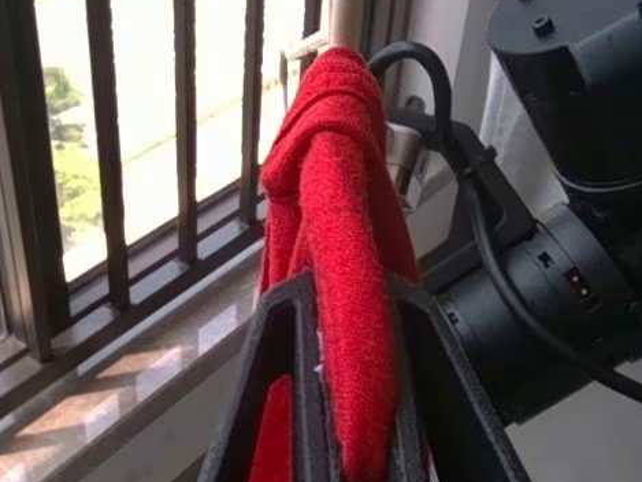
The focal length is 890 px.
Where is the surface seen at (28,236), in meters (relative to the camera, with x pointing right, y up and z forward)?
(-0.318, 0.005, 0.950)

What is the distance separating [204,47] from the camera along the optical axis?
112.4cm

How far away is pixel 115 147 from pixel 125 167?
3.67 inches

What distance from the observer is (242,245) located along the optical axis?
1282 mm

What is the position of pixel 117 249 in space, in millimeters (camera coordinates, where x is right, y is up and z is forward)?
(-249, -11, 1070)

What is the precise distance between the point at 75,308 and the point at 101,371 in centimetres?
8.7

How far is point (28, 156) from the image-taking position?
2.995 ft

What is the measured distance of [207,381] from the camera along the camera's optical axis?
1.22 metres

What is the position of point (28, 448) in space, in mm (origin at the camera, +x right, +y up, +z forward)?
(-341, -239, 996)

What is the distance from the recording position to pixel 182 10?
3.421 ft

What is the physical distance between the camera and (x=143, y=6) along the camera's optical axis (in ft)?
3.36

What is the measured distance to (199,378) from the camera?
3.895 ft

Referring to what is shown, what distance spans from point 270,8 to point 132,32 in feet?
0.81

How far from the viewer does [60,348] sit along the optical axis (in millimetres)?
1044

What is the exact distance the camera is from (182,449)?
1.22 m
